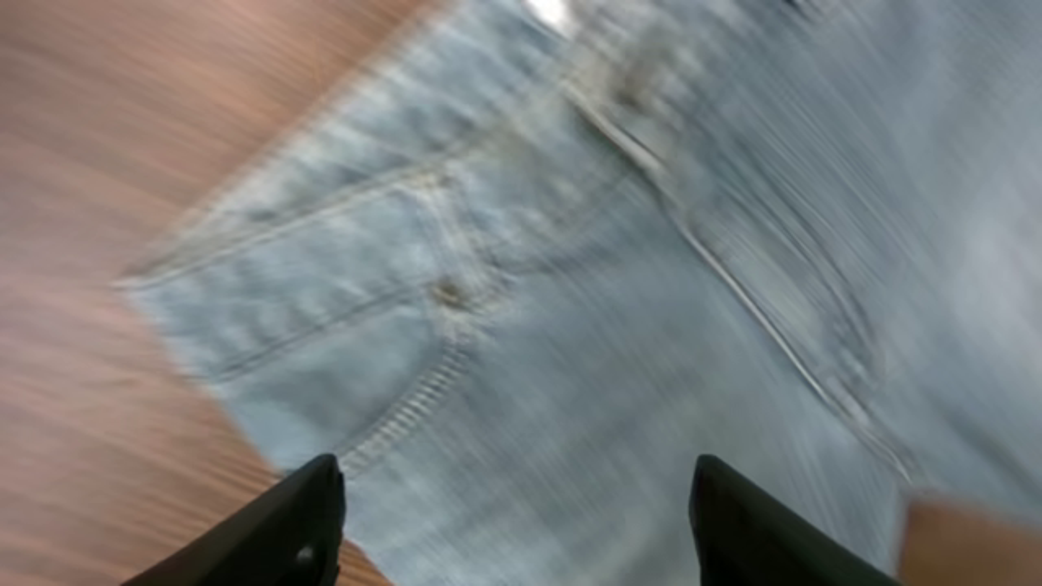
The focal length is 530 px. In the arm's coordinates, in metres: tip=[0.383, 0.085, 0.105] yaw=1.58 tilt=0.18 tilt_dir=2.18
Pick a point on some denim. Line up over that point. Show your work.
Denim: pixel (621, 246)
Spot straight below the gripper: (474, 275)
Gap right in the image ≈ 0.059 m
Gap up in the image ≈ 0.009 m
Image right, in the arm's axes = (cos(yaw), sin(yaw)) = (cos(1.58), sin(1.58)) = (-0.009, 1.000)
Image up, in the arm's axes = (-sin(yaw), cos(yaw)) = (-1.000, -0.009)
Move = gap right * image right + gap up * image up = 0.059 * (-0.009, 1.000) + 0.009 * (-1.000, -0.009) = (-0.010, 0.059) m
Goal = tip + move = (0.383, 0.085) + (-0.010, 0.059) = (0.373, 0.144) m
Length of the move = sqrt((-0.010)^2 + 0.059^2) = 0.060 m
Lined up already (within 0.02 m)? 0.060 >= 0.02, so no
